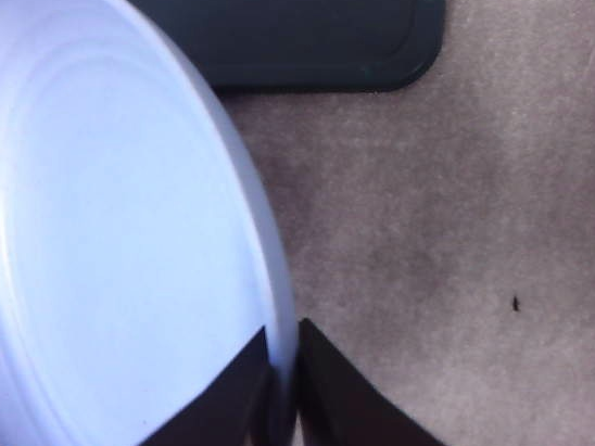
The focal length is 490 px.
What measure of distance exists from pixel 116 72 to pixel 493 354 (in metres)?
0.170

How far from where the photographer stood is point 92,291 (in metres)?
0.188

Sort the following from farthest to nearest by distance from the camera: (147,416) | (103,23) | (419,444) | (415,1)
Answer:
(415,1) → (147,416) → (103,23) → (419,444)

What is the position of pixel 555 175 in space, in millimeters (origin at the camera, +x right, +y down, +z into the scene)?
(101, -19, 195)

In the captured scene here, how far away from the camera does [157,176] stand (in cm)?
14.6

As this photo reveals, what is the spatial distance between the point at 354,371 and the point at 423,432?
0.022 m

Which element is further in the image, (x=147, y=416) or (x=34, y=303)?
(x=34, y=303)

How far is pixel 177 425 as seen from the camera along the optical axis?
75 millimetres

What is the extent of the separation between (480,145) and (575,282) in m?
0.064

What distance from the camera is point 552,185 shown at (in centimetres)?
19.5

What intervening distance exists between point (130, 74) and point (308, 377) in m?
0.098

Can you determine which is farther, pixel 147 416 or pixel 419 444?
pixel 147 416

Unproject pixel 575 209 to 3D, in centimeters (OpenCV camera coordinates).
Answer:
(10.6, -0.5, 19.1)

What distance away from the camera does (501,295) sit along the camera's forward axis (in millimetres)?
197

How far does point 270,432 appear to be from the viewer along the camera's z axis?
93mm

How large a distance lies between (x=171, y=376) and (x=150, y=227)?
4.9 centimetres

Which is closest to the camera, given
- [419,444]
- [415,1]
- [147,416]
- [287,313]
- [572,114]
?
[419,444]

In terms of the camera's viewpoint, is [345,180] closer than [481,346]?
No

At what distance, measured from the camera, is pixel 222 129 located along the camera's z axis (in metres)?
0.091

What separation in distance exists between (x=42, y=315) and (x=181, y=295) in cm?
9.7

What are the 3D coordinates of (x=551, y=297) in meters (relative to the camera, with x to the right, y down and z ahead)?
(0.097, 0.029, 0.191)

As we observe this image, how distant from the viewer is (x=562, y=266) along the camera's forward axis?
190 mm

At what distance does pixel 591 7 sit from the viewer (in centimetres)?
19.7
